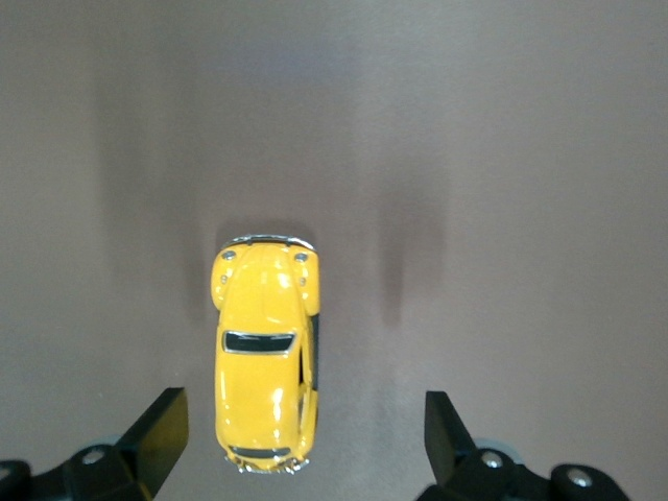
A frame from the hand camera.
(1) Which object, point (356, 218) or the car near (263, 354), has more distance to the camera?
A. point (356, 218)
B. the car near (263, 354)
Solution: A. point (356, 218)
